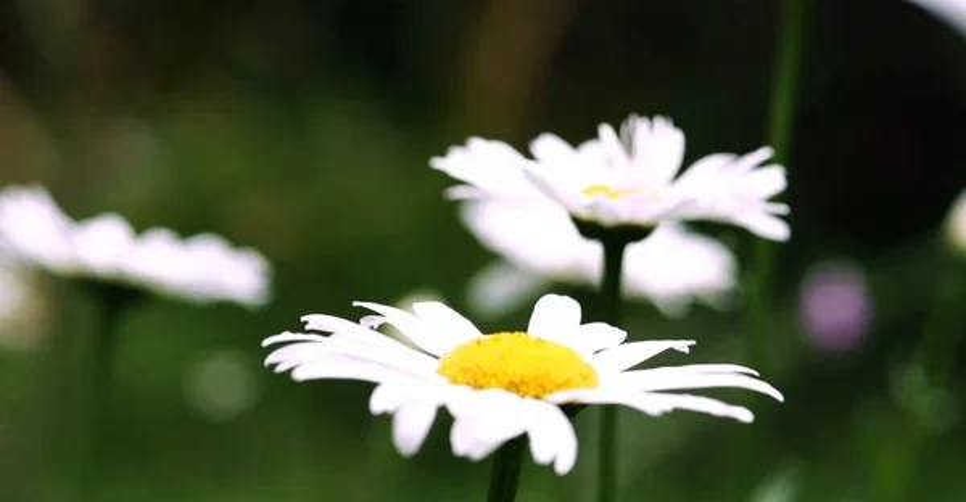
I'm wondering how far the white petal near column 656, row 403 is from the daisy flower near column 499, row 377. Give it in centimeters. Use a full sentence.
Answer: Measured point to point, the daisy flower near column 499, row 377 and the white petal near column 656, row 403 are 1.8 centimeters apart.
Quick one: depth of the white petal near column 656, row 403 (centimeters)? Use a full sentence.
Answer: The white petal near column 656, row 403 lies at roughly 20.1 centimeters from the camera.
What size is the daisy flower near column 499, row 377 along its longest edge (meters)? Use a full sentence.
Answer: The longest side of the daisy flower near column 499, row 377 is approximately 0.052 meters.
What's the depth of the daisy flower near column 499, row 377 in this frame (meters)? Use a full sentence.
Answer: The z-distance from the camera to the daisy flower near column 499, row 377 is 0.211 meters.
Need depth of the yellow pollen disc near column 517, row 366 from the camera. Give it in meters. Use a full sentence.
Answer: Looking through the camera, the yellow pollen disc near column 517, row 366 is about 0.213 meters away.
